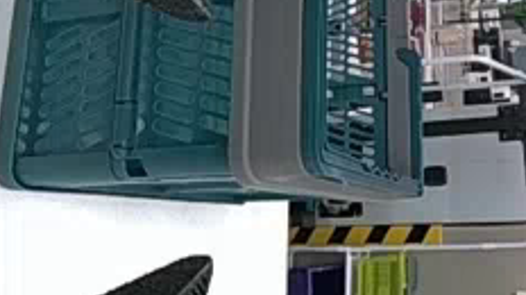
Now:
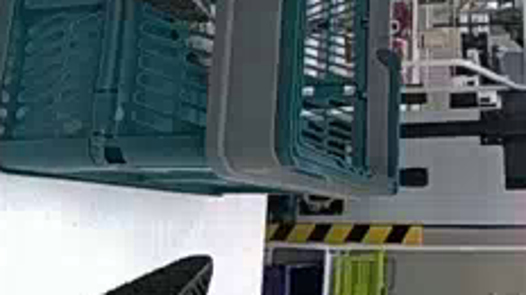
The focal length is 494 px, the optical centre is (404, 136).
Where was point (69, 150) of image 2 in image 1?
[90, 164]
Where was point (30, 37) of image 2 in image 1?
[48, 50]
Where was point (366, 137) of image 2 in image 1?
[387, 138]
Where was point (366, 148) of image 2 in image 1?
[388, 150]
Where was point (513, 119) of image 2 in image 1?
out of view
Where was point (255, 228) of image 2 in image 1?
[276, 233]
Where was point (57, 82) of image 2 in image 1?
[76, 95]
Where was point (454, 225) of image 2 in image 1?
[474, 223]
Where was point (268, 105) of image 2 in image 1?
[292, 110]
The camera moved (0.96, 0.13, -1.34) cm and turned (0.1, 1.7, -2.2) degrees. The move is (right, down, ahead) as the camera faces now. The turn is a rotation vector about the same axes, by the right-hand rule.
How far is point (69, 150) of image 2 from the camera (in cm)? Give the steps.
Match in image 1: (90, 164)
Lens distortion: small
Corrected for the turn = (90, 164) rotated by (-0.1, -1.7, 2.2) degrees = (68, 153)
Shift in y = 153 - 150 = 3 px, too small to triangulate
Estimated depth: about 33.4 cm
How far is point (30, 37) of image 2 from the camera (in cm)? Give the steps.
Match in image 1: (48, 50)
Lens distortion: small
Corrected for the turn = (48, 50) rotated by (-0.1, -1.7, 2.2) degrees = (29, 35)
Shift in y = 35 - 37 = -2 px, too small to triangulate
Estimated depth: about 36.4 cm
